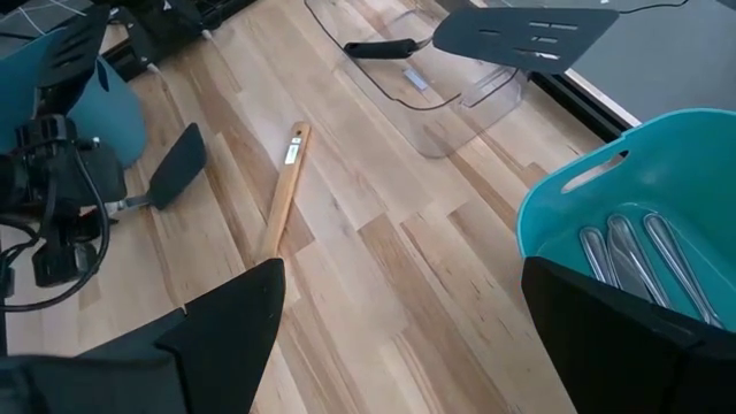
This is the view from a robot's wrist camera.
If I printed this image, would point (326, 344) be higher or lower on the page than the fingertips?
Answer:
lower
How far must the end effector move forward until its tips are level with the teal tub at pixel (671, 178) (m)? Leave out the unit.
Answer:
0.215
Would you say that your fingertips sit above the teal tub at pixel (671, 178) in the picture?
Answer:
no
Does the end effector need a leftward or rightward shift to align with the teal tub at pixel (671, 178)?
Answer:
right
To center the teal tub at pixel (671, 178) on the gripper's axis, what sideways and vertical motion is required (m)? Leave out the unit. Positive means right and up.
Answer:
[0.248, -0.035]
